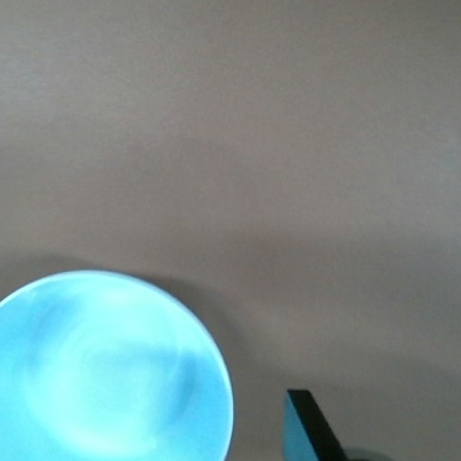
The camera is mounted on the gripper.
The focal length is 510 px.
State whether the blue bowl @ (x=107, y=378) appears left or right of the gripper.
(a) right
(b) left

(b)

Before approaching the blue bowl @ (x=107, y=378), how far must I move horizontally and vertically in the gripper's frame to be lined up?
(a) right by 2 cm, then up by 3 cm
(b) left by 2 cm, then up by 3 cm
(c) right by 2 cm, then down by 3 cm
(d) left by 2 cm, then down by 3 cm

(d)

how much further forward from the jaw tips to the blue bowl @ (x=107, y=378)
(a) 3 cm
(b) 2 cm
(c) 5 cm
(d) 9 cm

(d)

